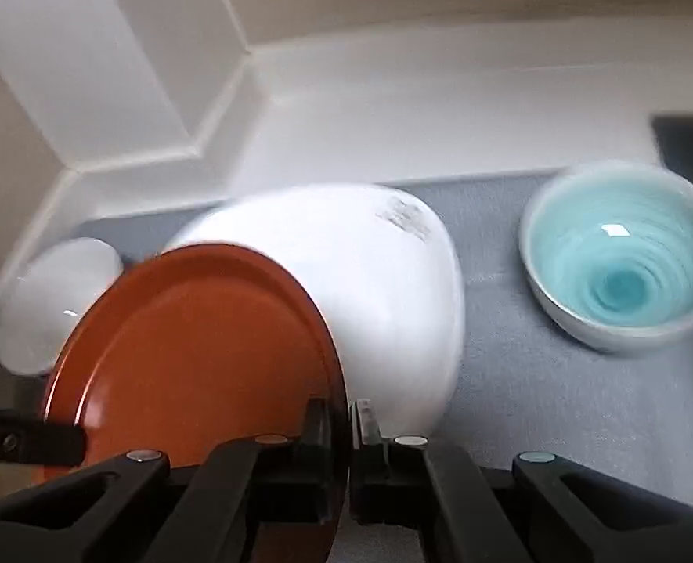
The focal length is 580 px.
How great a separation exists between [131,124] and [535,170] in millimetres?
324

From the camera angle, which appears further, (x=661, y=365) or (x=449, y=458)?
(x=661, y=365)

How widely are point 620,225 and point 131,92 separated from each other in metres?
0.37

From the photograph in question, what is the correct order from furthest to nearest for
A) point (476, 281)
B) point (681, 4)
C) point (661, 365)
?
point (681, 4), point (476, 281), point (661, 365)

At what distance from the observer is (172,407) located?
187mm

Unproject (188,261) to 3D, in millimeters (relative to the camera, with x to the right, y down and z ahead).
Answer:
(-53, -7, 189)

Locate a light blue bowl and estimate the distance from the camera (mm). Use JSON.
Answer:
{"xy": [626, 258], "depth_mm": 327}

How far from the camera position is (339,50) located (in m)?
0.51

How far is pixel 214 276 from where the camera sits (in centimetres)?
18.9

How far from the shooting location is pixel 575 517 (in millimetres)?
68

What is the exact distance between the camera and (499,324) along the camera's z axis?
0.33 m

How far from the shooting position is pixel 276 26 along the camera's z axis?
50.9cm

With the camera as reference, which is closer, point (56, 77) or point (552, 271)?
point (552, 271)

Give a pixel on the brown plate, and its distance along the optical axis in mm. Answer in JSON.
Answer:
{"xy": [193, 344], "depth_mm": 189}

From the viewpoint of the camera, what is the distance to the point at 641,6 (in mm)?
411

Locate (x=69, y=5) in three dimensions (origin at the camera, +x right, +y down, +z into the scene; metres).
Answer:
(-0.202, -0.202, 0.354)

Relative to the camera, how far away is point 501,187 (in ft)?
1.30

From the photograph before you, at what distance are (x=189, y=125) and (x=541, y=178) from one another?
0.28 metres
